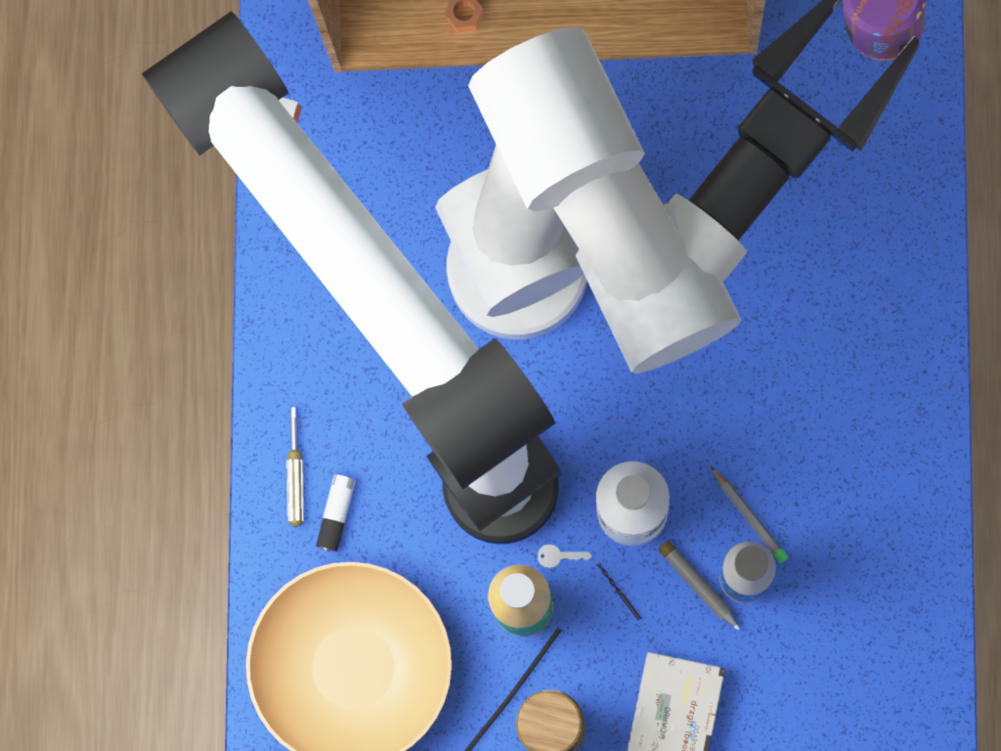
Input: Report the depth value at the jar at (550, 722). Round it.
Output: 2.7 meters
Input: Report the depth value at the nut at (463, 23). Round it.
Output: 2.9 meters
Input: Report the depth value at the pencil at (751, 517). Round it.
Output: 2.8 meters
Input: Report the depth value at the screwdriver at (294, 475). Round it.
Output: 2.9 meters
Input: Report the depth value at the spot at (214, 543). Round it.
Output: 3.5 meters
